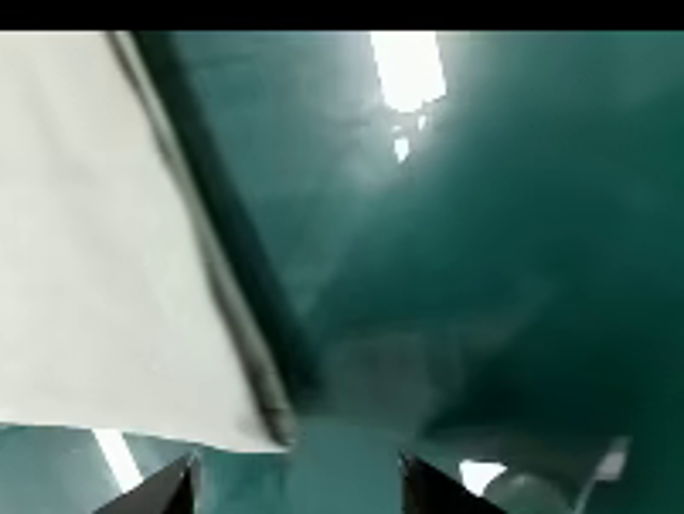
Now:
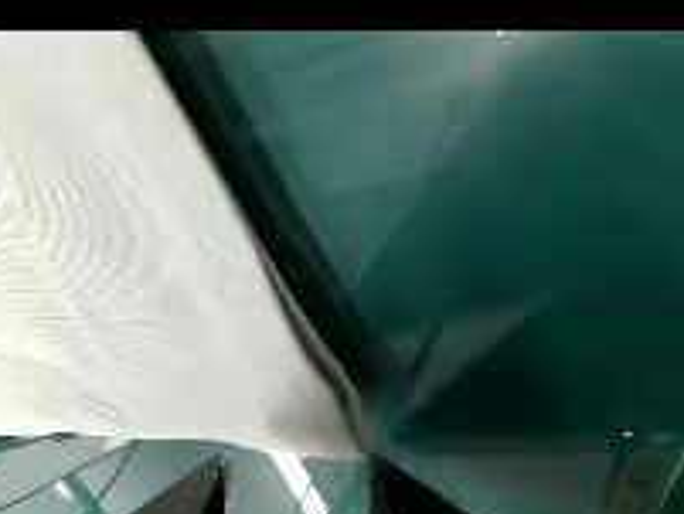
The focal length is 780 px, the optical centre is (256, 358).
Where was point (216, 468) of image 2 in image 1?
on the gripper
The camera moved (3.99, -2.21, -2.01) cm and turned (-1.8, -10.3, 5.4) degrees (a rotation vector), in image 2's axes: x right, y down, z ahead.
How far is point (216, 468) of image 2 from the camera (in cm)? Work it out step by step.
In image 1: it moves with the camera, so can't triangulate
Depth by eye ≈ 15.9 cm
